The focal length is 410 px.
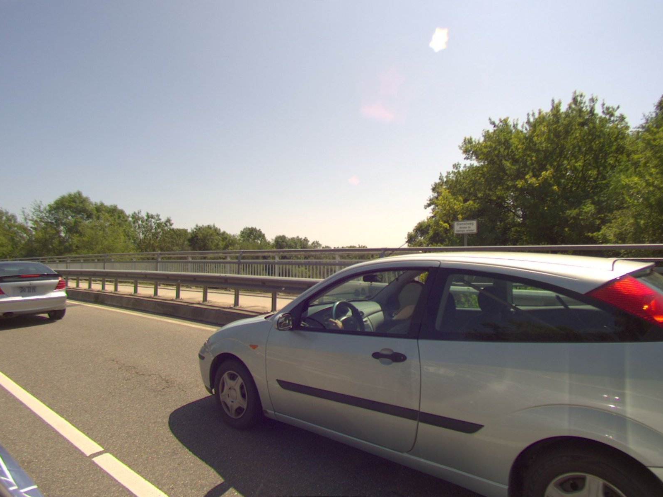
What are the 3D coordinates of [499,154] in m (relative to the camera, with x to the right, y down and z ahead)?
(8.66, -4.71, 21.47)

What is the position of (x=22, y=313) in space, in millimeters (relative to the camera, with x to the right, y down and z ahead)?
(-5906, 1211, 7794)

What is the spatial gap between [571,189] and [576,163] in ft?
9.93

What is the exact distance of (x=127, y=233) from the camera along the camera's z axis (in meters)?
48.7

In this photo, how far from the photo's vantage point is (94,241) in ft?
139

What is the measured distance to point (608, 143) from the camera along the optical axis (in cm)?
2109

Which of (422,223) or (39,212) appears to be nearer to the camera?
(422,223)

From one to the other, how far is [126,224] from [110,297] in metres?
42.3

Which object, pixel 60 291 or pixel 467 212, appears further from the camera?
pixel 467 212

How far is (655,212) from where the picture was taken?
1424 centimetres

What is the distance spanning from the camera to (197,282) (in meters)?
9.99

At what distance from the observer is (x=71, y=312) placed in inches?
337

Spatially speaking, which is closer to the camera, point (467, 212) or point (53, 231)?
point (467, 212)

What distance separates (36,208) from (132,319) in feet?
152

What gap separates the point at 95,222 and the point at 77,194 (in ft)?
14.3

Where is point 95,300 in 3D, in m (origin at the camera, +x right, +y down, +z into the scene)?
(-7.57, 1.64, 13.12)

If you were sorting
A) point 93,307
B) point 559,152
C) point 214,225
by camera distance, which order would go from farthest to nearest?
point 214,225, point 559,152, point 93,307

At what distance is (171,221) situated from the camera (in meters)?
58.9

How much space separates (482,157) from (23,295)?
2070 centimetres

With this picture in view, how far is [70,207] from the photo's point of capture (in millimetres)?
45576

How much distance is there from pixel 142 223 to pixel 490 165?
46.0 m

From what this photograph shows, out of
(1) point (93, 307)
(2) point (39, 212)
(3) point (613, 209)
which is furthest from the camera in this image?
(2) point (39, 212)

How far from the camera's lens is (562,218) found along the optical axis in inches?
748
